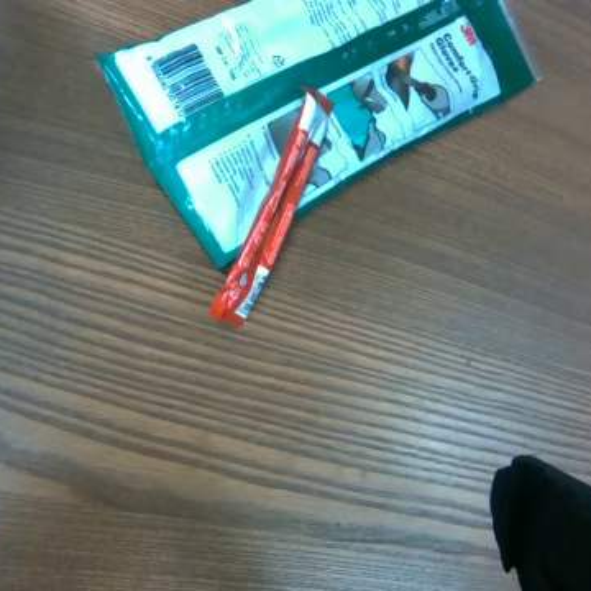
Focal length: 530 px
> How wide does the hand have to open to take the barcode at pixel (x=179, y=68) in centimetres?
About 2.8 cm
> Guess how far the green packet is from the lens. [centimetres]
About 36.0 cm
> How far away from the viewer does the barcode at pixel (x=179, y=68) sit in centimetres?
About 31.1 cm
